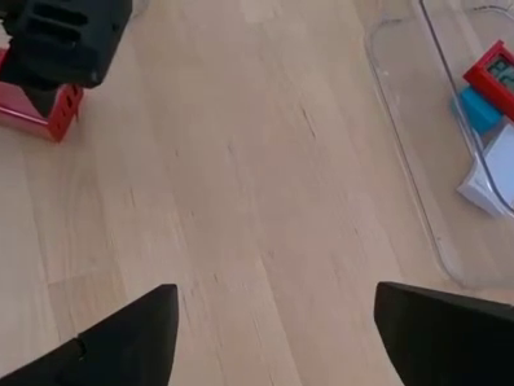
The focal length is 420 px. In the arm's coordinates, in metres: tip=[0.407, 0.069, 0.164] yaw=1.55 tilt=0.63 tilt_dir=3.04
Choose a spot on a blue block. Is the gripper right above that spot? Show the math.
Blue block: pixel (484, 117)
Spot straight below the gripper: (244, 332)
Gap right in the picture ≈ 0.184 m
Gap up in the picture ≈ 0.159 m
Picture right, in the arm's axes = (cos(yaw), sin(yaw)) = (cos(1.55), sin(1.55)) = (0.021, 1.000)
Picture up, in the arm's axes = (-sin(yaw), cos(yaw)) = (-1.000, 0.021)
Move = gap right * picture right + gap up * picture up = 0.184 * (0.021, 1.000) + 0.159 * (-1.000, 0.021) = (-0.155, 0.187) m
New position = tip + move = (0.407, 0.069) + (-0.155, 0.187) = (0.252, 0.256) m
Length of the move = sqrt((-0.155)^2 + 0.187^2) = 0.243 m
Lined up (within 0.02 m)? 0.243 >= 0.02, so no
